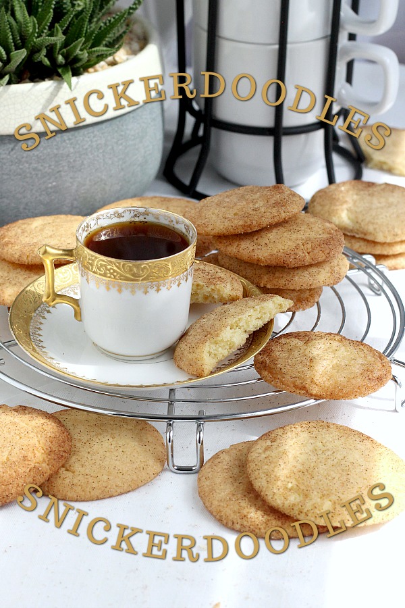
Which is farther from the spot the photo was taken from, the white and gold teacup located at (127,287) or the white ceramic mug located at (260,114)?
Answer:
the white ceramic mug
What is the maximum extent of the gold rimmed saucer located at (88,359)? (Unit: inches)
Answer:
4.5 in
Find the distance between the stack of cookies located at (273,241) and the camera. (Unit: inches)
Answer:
21.3 in
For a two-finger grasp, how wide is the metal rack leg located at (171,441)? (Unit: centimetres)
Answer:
1.7 cm
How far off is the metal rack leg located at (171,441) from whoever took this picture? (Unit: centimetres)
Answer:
46.3 cm
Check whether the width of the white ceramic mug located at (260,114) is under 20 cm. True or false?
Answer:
true
